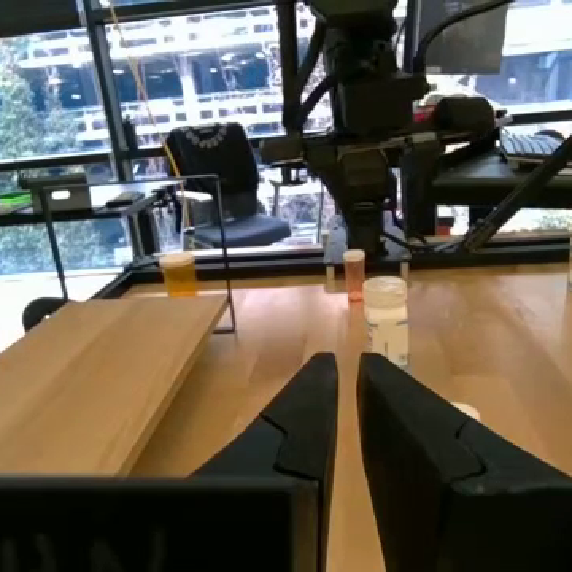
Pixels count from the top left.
the white cap @ (x=390, y=301) approach depth from the gripper tips (cm): 30
the white cap @ (x=390, y=301) left-right relation to gripper: right
